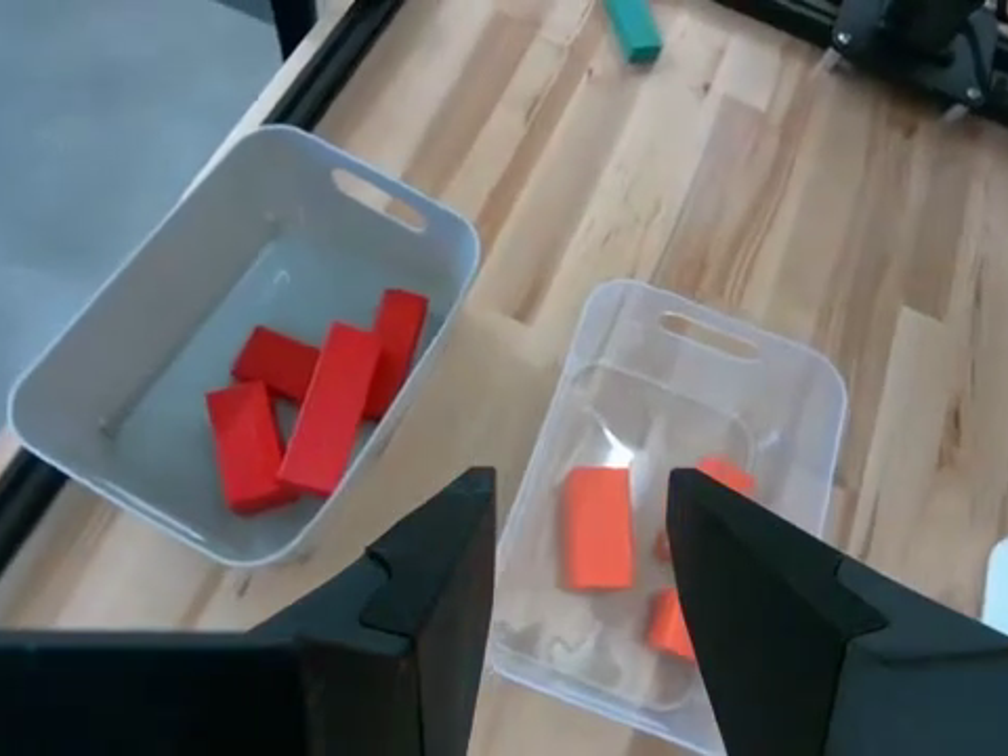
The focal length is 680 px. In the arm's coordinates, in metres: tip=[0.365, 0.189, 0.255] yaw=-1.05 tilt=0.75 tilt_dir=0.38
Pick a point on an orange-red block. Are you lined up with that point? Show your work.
Orange-red block: pixel (313, 463)
Where the gripper would land if it went straight down: (491, 617)
Gap right in the picture ≈ -0.090 m
Gap up in the picture ≈ 0.068 m
Picture right, in the arm's axes = (cos(yaw), sin(yaw)) = (cos(-1.05), sin(-1.05)) = (0.498, -0.867)
Picture up, in the arm's axes = (-sin(yaw), cos(yaw)) = (0.867, 0.498)
Move = gap right * picture right + gap up * picture up = -0.090 * (0.498, -0.867) + 0.068 * (0.867, 0.498) = (0.014, 0.112) m
Target = tip + move = (0.365, 0.189) + (0.014, 0.112) = (0.379, 0.301) m
Length of the move = sqrt(0.014^2 + 0.112^2) = 0.113 m
Lined up (within 0.02 m)? 0.113 >= 0.02, so no
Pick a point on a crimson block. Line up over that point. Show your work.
Crimson block: pixel (404, 307)
Where the gripper would land if it went straight down: (491, 617)
Gap right in the picture ≈ -0.054 m
Gap up in the picture ≈ 0.165 m
Picture right, in the arm's axes = (cos(yaw), sin(yaw)) = (cos(-1.05), sin(-1.05)) = (0.498, -0.867)
Picture up, in the arm's axes = (-sin(yaw), cos(yaw)) = (0.867, 0.498)
Move = gap right * picture right + gap up * picture up = -0.054 * (0.498, -0.867) + 0.165 * (0.867, 0.498) = (0.116, 0.129) m
Target = tip + move = (0.365, 0.189) + (0.116, 0.129) = (0.481, 0.318) m
Length of the move = sqrt(0.116^2 + 0.129^2) = 0.173 m
Lined up to begin with (within 0.02 m)? 0.173 >= 0.02, so no
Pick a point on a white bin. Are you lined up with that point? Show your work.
White bin: pixel (271, 253)
Where the gripper would land if it went straight down: (491, 617)
Gap right in the picture ≈ -0.135 m
Gap up in the picture ≈ 0.203 m
Picture right, in the arm's axes = (cos(yaw), sin(yaw)) = (cos(-1.05), sin(-1.05)) = (0.498, -0.867)
Picture up, in the arm's axes = (-sin(yaw), cos(yaw)) = (0.867, 0.498)
Move = gap right * picture right + gap up * picture up = -0.135 * (0.498, -0.867) + 0.203 * (0.867, 0.498) = (0.109, 0.218) m
Target = tip + move = (0.365, 0.189) + (0.109, 0.218) = (0.474, 0.407) m
Length of the move = sqrt(0.109^2 + 0.218^2) = 0.244 m
Lined up (within 0.02 m)? 0.244 >= 0.02, so no
